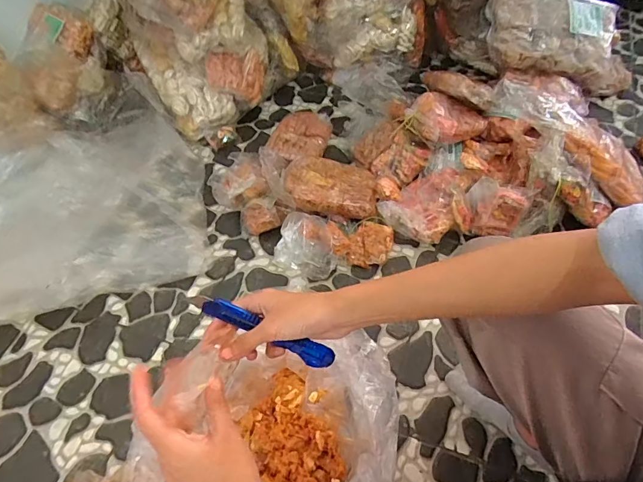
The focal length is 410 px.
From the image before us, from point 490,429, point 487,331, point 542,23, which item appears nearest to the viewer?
point 487,331

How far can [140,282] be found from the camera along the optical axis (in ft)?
2.783

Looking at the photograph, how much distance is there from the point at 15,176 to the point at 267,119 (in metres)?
0.564

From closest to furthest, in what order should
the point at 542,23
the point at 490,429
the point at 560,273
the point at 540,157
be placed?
1. the point at 560,273
2. the point at 490,429
3. the point at 540,157
4. the point at 542,23

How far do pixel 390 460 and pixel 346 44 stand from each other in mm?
931

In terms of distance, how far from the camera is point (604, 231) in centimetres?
26.8

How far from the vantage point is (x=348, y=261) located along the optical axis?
33.05 inches

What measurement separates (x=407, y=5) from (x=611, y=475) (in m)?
0.988

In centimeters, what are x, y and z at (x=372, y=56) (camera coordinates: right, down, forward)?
(13.4, -47.4, 104.7)

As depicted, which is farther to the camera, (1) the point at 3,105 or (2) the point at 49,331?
(1) the point at 3,105

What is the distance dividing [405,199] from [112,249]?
59.0 centimetres

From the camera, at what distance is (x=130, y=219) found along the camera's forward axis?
3.024ft

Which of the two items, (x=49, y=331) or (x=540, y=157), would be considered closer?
(x=540, y=157)

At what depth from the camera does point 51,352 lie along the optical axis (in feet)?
2.647

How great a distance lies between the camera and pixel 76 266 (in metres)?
0.833

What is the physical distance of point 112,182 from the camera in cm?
95.1

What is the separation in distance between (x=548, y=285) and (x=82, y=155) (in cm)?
102.8

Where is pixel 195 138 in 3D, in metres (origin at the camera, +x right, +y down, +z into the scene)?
(-0.310, -0.257, 1.081)

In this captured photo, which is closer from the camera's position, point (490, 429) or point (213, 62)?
point (490, 429)

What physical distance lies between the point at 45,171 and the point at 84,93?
25.5 cm

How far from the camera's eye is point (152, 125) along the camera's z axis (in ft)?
3.388

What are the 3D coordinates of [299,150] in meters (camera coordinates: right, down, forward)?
(-0.049, -0.218, 1.003)

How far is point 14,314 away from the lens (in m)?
0.812
